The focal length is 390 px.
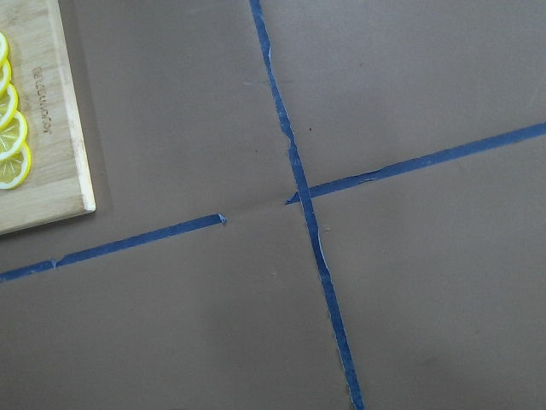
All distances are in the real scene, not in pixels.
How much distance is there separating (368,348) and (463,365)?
82 millimetres

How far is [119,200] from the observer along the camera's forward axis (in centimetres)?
40.0

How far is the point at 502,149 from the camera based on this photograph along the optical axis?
341 mm

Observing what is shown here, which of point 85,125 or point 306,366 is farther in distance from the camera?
point 85,125

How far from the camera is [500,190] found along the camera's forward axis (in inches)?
13.42

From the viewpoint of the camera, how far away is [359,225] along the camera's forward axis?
360mm

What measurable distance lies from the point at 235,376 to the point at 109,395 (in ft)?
0.439

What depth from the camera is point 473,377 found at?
1.117 feet

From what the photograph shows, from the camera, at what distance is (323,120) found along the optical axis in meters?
0.368

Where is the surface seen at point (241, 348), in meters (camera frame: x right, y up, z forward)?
(-0.031, -0.138, 0.375)

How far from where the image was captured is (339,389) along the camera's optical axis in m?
0.359

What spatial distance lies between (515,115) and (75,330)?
18.37 inches

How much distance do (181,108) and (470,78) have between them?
269mm

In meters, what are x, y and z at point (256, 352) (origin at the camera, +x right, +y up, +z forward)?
(-0.017, -0.140, 0.373)

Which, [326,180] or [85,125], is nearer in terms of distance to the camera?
[326,180]

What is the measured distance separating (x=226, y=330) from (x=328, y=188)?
0.166m

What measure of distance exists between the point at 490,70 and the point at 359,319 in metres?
0.248

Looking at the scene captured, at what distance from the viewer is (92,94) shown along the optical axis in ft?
1.336

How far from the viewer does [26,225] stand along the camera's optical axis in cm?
40.0

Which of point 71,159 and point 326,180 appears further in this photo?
point 71,159

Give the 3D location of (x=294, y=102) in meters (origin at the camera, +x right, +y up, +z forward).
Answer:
(0.020, 0.095, 0.373)
